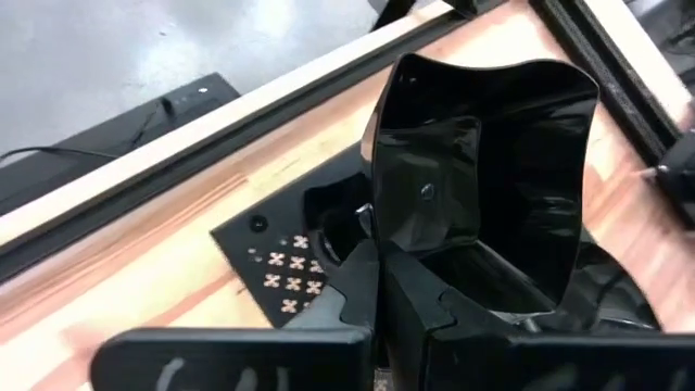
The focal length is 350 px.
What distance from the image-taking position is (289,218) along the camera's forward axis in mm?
192

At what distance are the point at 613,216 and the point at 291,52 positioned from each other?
1.137 meters

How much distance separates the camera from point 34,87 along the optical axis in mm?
1016

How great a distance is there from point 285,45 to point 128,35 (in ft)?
1.657

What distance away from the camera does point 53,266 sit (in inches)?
10.60

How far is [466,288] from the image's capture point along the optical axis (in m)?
0.145

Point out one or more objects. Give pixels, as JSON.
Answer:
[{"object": "mini plate", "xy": [477, 163]}]

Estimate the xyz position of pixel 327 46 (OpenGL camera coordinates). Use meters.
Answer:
(-0.086, 0.577, -1.322)

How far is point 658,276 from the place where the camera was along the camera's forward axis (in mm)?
460

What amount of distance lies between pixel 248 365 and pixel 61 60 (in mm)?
1409

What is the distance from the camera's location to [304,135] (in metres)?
0.358

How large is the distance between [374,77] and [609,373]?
39.2 cm

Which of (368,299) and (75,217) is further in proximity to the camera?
(75,217)

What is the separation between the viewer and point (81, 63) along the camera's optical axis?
1.069 metres

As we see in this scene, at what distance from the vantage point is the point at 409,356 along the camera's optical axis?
0.236 feet

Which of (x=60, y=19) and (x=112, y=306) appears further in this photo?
(x=60, y=19)

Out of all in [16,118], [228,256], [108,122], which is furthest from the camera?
[16,118]

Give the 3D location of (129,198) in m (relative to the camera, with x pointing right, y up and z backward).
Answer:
(-0.182, 0.001, -0.288)
